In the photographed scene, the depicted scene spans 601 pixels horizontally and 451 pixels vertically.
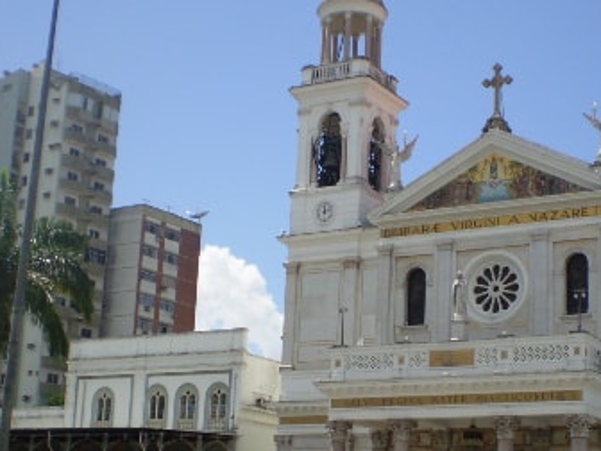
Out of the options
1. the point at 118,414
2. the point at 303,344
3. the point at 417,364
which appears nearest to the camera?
the point at 417,364

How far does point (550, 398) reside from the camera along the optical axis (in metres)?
40.5

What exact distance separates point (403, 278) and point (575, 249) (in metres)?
7.00

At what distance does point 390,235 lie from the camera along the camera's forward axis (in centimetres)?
4948

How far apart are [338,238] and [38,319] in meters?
16.4

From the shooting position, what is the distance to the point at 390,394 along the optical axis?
43.7 meters

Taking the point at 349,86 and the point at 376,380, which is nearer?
the point at 376,380

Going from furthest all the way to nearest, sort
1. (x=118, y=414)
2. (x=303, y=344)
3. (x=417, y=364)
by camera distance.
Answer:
(x=118, y=414), (x=303, y=344), (x=417, y=364)

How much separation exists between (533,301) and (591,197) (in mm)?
4295

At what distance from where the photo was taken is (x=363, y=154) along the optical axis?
52.9m

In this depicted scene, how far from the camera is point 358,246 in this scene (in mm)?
51315

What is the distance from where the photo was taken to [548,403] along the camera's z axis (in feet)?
133

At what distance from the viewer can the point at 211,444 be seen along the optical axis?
195 feet

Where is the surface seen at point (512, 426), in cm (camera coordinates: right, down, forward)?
(694, 659, 4112)

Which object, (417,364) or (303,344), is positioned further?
(303,344)

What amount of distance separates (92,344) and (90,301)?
1087 inches

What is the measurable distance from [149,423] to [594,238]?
26989 mm

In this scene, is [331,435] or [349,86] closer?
[331,435]

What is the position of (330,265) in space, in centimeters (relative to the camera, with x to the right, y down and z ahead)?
(122, 165, 5196)

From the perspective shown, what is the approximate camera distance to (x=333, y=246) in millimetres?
51929

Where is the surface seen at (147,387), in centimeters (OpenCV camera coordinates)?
(-759, 806, 6340)

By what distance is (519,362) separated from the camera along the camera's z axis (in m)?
41.3

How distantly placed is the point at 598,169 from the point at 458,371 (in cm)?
942
